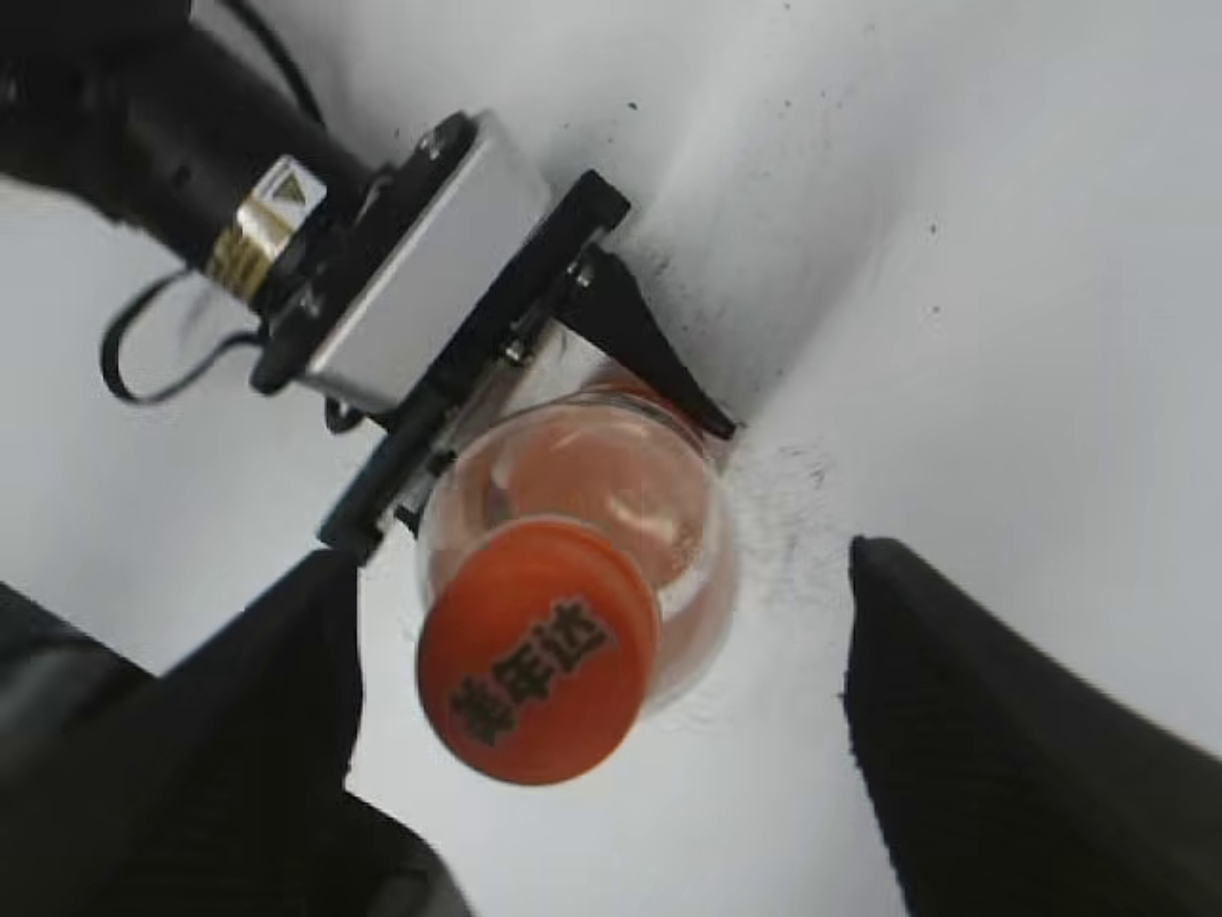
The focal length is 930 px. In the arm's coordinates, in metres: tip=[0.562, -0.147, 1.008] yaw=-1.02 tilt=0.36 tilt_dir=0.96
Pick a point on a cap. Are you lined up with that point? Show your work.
Cap: at (535, 654)
Where the gripper would land: (606, 620)
Error right in the picture ≈ -0.007 m
Error up in the picture ≈ 0.001 m
Picture right, in the arm's axes = (cos(yaw), sin(yaw)) = (cos(-1.02), sin(-1.02)) = (0.523, -0.852)
Picture up, in the arm's axes = (-sin(yaw), cos(yaw)) = (0.852, 0.523)
Move = error right × picture right + error up × picture up = -0.007 × (0.523, -0.852) + 0.001 × (0.852, 0.523) = (-0.003, 0.006) m
Goal = tip + move = (0.562, -0.147) + (-0.003, 0.006) = (0.559, -0.141) m
Length of the move = √((-0.003)² + 0.006²) = 0.007 m
Lined up (within 0.02 m)? 0.007 < 0.02, so yes
